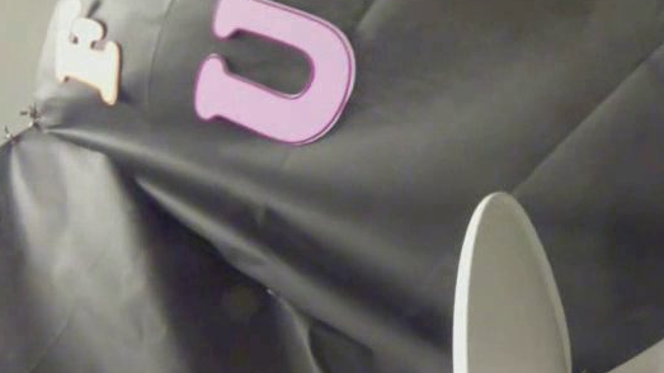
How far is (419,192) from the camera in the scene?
22.11 inches

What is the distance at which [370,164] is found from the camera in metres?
0.581

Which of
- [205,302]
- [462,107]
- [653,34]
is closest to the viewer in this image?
[653,34]

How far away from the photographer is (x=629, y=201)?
16.31 inches

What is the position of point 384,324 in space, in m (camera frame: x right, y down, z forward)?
(0.079, 0.258, 0.636)

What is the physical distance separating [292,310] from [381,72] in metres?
0.463

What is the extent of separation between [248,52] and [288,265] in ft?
1.326

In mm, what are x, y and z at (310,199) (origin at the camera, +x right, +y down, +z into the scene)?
(-35, 23, 653)

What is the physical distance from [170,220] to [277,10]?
0.465 metres

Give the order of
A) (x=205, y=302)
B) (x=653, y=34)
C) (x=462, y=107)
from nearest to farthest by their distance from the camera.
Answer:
(x=653, y=34) < (x=462, y=107) < (x=205, y=302)

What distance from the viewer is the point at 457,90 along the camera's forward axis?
479mm

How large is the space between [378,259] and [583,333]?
36.4 cm

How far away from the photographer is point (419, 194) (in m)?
0.564

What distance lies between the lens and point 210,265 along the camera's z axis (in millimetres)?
717

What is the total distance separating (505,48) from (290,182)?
389 millimetres

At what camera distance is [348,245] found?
2.122ft

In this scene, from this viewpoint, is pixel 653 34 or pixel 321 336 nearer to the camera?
pixel 653 34

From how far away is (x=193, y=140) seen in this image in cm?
71.6

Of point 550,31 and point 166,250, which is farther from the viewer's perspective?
point 166,250

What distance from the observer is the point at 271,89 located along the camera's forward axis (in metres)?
0.607

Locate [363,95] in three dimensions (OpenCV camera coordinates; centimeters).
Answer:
(3.6, -14.1, 54.3)

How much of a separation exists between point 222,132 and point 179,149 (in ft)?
0.393

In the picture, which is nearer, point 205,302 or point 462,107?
point 462,107
